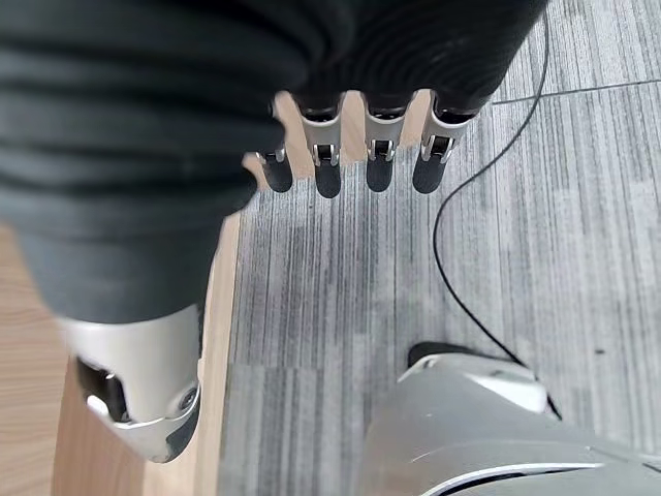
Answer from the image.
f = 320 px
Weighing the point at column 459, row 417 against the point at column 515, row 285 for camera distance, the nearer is the point at column 459, row 417.
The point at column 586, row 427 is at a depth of 473 mm.
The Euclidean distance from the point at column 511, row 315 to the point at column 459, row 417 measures 457 mm.
